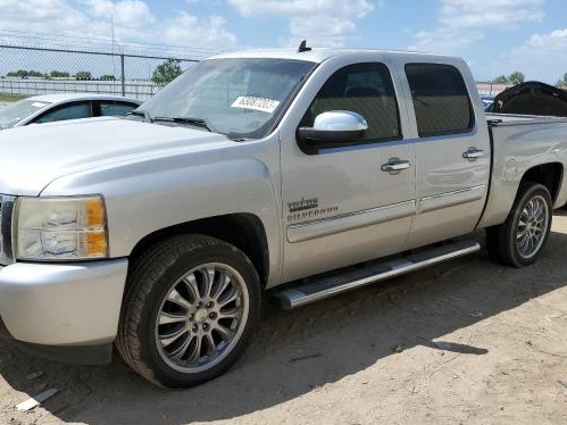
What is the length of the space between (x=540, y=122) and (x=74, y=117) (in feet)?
17.9

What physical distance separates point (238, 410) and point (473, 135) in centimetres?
302

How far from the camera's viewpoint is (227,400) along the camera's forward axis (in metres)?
3.43

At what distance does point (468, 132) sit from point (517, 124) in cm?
84

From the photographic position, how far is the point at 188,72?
4888mm

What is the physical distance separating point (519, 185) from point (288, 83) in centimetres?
292

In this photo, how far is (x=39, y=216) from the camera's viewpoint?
2.93 metres

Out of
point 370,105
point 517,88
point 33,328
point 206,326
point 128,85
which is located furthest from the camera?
point 128,85

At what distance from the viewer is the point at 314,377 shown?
3728 millimetres

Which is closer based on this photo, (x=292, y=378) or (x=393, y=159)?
(x=292, y=378)

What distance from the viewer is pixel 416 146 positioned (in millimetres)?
4539

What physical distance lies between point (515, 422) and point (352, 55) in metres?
2.56

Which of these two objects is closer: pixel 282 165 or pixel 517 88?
pixel 282 165

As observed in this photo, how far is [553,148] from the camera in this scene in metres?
6.03

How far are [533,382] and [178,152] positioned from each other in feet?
8.42

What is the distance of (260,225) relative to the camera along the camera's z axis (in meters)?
3.69

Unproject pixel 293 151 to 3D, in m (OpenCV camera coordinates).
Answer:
(0.06, -0.37, 3.78)

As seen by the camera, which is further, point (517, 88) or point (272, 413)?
point (517, 88)

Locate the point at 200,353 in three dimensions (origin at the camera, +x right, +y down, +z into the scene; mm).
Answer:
(-496, 845, 3635)

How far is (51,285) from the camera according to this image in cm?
289

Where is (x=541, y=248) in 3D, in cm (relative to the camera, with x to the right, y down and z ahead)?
(262, 36, 628)

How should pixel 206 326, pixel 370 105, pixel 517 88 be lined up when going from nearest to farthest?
pixel 206 326 → pixel 370 105 → pixel 517 88

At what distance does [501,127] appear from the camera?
212 inches
